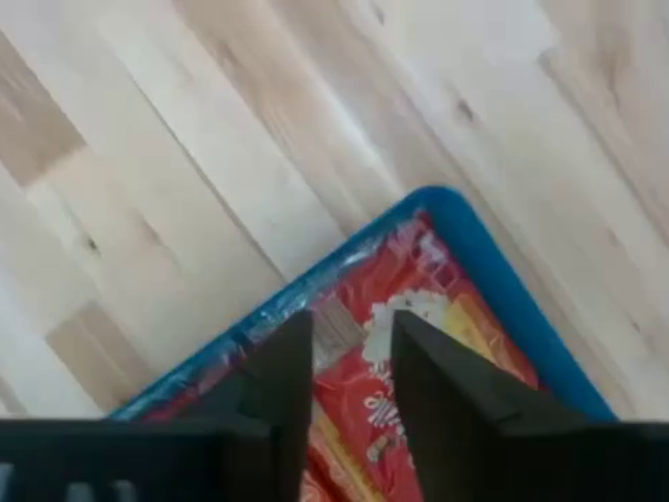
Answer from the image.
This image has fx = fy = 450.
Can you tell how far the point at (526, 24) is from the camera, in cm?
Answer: Maybe 27.9 centimeters.
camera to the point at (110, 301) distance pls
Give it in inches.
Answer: Its depth is about 10.2 inches.
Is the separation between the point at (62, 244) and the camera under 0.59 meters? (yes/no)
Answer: Yes
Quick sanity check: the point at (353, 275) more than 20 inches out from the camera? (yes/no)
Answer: No
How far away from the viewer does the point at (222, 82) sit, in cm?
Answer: Approximately 26.4 centimeters.
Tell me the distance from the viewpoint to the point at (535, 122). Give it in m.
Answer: It's 0.281 meters away.
